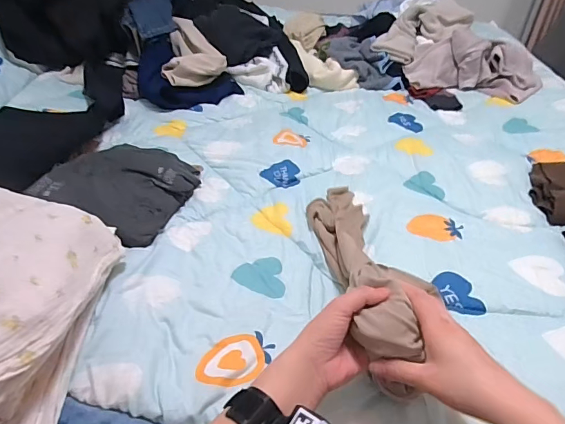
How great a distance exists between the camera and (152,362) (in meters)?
0.514

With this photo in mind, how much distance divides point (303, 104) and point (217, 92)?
0.230 metres

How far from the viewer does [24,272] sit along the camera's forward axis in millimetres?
471

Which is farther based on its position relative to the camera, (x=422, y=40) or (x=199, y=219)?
(x=422, y=40)

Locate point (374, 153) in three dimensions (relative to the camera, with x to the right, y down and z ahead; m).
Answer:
(0.202, -0.129, 0.924)

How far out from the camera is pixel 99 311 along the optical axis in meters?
0.548

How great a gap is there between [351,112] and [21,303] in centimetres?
84.8

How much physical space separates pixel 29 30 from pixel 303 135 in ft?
2.466

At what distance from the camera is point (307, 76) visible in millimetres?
1133

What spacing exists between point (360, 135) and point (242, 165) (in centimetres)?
30.5

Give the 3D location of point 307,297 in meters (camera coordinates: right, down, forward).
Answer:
(0.036, 0.123, 0.599)

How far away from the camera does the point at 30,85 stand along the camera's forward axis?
1043 mm

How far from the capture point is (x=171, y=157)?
0.817m

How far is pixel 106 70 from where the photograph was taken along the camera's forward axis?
108.6cm

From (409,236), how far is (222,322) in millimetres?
345

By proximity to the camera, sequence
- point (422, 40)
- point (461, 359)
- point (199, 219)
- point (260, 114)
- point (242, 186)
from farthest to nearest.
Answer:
point (422, 40)
point (260, 114)
point (242, 186)
point (199, 219)
point (461, 359)

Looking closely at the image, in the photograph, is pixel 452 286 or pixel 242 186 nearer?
pixel 452 286

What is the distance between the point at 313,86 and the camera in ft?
3.892

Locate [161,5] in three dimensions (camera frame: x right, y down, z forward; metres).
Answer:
(-0.339, -0.579, 1.173)

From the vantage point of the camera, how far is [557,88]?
1153 mm

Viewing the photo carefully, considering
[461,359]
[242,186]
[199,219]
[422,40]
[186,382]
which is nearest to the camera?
[461,359]

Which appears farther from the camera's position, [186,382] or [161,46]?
[161,46]

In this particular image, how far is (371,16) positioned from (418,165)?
0.758 m
